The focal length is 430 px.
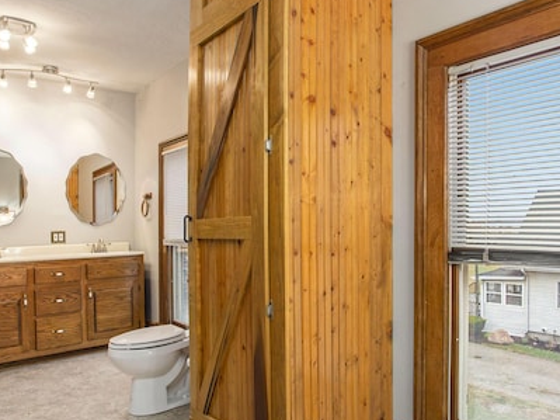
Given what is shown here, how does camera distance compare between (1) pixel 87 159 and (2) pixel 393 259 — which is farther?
(1) pixel 87 159

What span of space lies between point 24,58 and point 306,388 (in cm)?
396

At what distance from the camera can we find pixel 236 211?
6.92ft

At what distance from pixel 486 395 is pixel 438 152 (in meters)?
1.13

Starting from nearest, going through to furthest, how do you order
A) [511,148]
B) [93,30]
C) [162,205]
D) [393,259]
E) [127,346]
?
[511,148], [393,259], [127,346], [93,30], [162,205]

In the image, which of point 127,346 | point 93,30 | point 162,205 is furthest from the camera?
point 162,205

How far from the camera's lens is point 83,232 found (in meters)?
4.82

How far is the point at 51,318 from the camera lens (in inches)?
160

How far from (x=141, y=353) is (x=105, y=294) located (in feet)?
5.87

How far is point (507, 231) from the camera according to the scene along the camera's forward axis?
179 cm

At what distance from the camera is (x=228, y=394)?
7.01ft

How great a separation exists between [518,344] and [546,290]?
0.90 ft

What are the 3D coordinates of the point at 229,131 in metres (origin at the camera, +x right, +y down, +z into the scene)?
(-0.25, -0.39, 2.19)

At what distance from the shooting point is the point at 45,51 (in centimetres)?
396

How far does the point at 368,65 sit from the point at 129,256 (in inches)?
131

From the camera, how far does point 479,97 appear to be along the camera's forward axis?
6.25 feet

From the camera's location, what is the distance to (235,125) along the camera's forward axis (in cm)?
215

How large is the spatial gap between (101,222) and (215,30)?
330 cm

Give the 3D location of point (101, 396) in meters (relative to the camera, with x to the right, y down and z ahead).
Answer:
(-1.32, 1.39, 3.21)

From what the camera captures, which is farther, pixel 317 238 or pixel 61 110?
pixel 61 110

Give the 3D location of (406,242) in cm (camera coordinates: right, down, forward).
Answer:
(64, 17, 214)

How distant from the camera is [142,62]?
167 inches

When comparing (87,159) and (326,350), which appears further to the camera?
(87,159)
